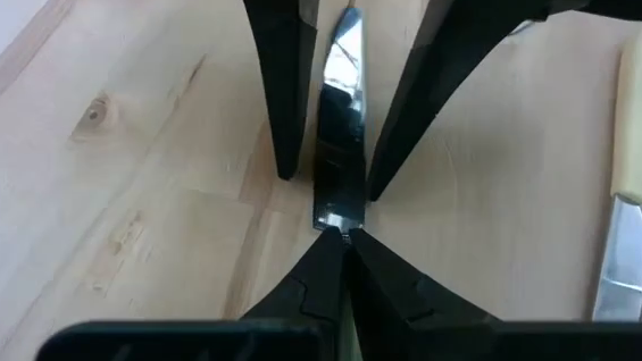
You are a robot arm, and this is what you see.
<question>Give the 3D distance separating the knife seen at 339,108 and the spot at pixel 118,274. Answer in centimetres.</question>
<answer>Best guess: 9.0 centimetres.</answer>
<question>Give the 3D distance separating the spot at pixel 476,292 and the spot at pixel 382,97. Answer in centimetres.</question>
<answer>Best guess: 7.6 centimetres.</answer>
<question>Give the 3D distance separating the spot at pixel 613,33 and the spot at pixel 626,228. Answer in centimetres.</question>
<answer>Best guess: 9.7 centimetres.</answer>
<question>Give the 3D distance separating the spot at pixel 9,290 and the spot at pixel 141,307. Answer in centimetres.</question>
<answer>Best guess: 3.7 centimetres.</answer>
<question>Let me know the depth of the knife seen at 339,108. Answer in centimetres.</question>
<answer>About 13.6 centimetres.</answer>
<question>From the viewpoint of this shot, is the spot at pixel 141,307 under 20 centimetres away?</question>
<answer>Yes.</answer>
